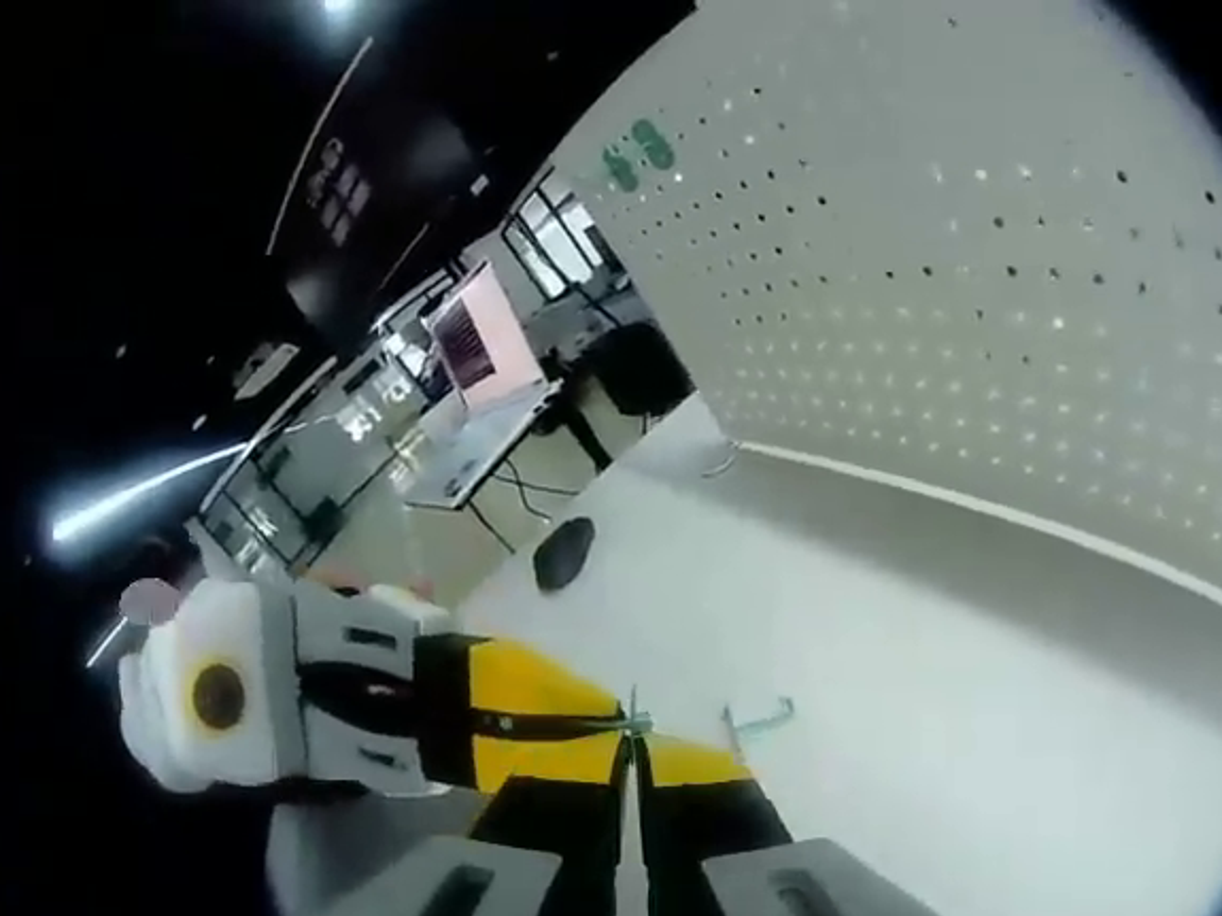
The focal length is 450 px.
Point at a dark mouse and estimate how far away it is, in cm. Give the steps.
Pixel: (557, 562)
Endpoints: (535, 581), (594, 523)
Size in the image = sqrt((594 - 535)^2 + (581 - 523)^2) = 83 px
Physical size: about 9.7 cm
Distance = focal length * physical size / size in the image = 450 * 9.7 / 83 = 52.6 cm
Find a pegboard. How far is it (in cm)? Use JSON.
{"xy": [944, 245], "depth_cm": 15.4}
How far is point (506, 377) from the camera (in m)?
0.738
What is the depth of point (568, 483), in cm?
284.2
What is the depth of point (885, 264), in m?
0.195
